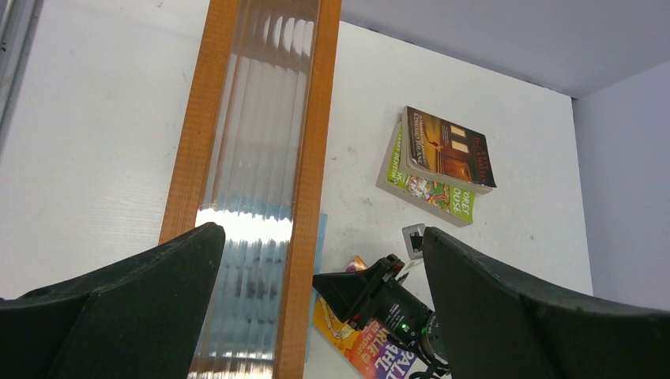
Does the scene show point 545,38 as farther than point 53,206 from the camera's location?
Yes

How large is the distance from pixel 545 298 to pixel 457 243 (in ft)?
0.14

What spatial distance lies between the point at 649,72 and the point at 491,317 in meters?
1.01

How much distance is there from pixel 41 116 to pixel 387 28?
598 millimetres

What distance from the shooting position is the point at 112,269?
0.09 metres

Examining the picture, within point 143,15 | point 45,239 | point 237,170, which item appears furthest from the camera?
point 143,15

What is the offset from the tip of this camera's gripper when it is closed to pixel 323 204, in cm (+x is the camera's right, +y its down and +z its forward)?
(-1.1, 0.2, 42.8)

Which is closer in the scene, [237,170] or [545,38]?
[237,170]

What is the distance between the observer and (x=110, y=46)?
501 mm

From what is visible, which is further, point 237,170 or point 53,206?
point 53,206

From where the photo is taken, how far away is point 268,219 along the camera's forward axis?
0.828ft

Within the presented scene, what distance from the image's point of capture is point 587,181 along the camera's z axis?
852 millimetres

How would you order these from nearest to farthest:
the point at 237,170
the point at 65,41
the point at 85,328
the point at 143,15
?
the point at 85,328, the point at 237,170, the point at 65,41, the point at 143,15

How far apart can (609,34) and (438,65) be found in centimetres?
32.8

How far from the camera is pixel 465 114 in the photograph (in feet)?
2.41

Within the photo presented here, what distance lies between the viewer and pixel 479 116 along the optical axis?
0.75m

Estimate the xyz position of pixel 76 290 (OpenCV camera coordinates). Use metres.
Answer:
(-0.057, 0.021, 0.075)

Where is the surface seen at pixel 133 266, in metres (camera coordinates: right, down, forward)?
(-0.055, 0.020, 0.093)

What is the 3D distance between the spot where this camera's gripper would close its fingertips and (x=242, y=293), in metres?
0.12

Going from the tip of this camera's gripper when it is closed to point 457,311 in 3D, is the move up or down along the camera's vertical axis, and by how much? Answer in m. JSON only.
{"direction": "down", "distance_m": 0.020}

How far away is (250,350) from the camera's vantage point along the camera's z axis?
23.4 cm

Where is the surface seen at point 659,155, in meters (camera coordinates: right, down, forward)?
(0.707, -0.082, 0.733)

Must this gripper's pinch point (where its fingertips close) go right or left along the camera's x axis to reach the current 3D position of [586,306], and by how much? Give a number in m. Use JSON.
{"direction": "right", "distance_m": 0.053}

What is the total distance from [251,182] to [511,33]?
26.39 inches

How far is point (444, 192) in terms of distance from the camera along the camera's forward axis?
64.0cm

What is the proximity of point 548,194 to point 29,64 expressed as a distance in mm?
983

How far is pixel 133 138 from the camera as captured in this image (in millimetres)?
489
